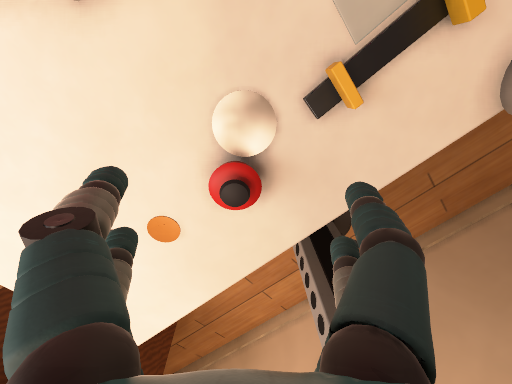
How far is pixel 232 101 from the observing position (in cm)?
29.1

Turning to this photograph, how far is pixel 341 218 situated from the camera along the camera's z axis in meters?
1.122

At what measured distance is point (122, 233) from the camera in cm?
12.2

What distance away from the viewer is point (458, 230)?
4.600ft

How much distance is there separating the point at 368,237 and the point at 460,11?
32.1cm

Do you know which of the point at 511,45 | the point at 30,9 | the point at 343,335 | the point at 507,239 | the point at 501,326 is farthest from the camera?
the point at 507,239

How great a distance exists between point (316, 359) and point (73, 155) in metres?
1.741

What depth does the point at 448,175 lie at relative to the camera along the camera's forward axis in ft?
4.323

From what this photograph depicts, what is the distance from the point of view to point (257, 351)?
69.60 inches

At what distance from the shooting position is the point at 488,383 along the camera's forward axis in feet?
3.069

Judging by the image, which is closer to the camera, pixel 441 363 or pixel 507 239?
pixel 441 363

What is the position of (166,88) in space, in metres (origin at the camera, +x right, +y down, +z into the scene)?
(-0.115, -0.133, 0.283)

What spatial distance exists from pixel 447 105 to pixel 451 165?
4.312 feet

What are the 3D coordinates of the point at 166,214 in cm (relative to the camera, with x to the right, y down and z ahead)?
(-15.1, 3.8, 36.9)

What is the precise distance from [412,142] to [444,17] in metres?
0.151

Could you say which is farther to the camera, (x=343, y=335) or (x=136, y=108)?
(x=136, y=108)

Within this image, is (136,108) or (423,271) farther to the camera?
(136,108)

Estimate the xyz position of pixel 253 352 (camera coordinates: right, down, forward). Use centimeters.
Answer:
(-2.0, 130.6, 178.6)

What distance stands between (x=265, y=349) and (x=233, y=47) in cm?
204.4

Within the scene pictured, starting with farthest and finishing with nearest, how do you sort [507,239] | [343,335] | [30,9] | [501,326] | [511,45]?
[507,239]
[501,326]
[511,45]
[30,9]
[343,335]

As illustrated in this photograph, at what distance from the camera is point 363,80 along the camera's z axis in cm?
28.1

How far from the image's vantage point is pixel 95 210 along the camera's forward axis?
7.6cm

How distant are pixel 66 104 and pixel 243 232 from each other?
0.311m
